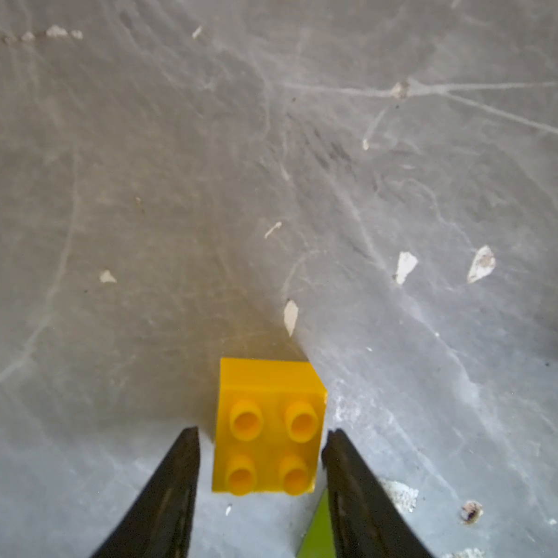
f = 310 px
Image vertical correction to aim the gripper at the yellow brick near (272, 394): up
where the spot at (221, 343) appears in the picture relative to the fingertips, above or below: above
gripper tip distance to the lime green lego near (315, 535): 5.1 cm
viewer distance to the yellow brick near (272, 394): 8.6 cm
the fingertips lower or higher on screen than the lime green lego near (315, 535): higher
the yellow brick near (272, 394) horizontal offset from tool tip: 0.4 cm right
